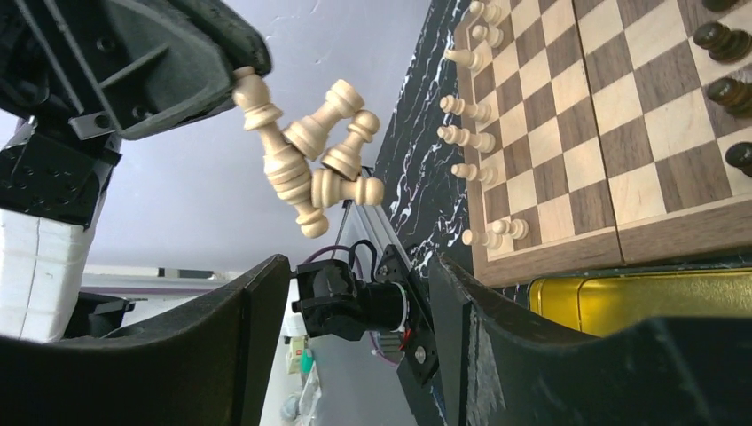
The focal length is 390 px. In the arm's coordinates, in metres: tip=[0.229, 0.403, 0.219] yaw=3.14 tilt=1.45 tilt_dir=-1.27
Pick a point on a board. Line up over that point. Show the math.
Board: at (549, 193)
Spot straight below the gripper: (668, 292)
Gap right in the picture ≈ -0.050 m
Gap up in the picture ≈ 0.082 m
Picture right, in the arm's axes = (cos(yaw), sin(yaw)) = (cos(3.14), sin(3.14)) = (-1.000, 0.002)
Picture up, in the arm's axes = (-sin(yaw), cos(yaw)) = (-0.002, -1.000)
Move = gap right · picture right + gap up · picture up = -0.050 · (-1.000, 0.002) + 0.082 · (-0.002, -1.000) = (0.050, -0.082) m
New position = tip + move = (0.229, 0.403) + (0.050, -0.082) = (0.279, 0.321) m
Distance to move = √(0.050² + (-0.082)²) = 0.096 m
Lined up before moving (within 0.02 m)? 0.096 ≥ 0.02, so no
